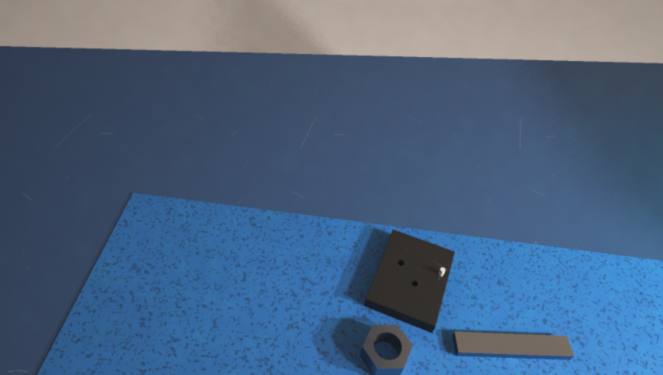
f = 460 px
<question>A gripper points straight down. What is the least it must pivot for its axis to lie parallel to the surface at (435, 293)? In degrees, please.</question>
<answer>90</answer>
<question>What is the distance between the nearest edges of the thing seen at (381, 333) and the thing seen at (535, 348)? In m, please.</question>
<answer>0.043</answer>
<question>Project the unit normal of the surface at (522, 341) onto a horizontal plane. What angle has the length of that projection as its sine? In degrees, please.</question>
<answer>0</answer>
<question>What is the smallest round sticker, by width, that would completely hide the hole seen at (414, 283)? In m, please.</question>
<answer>0.006</answer>
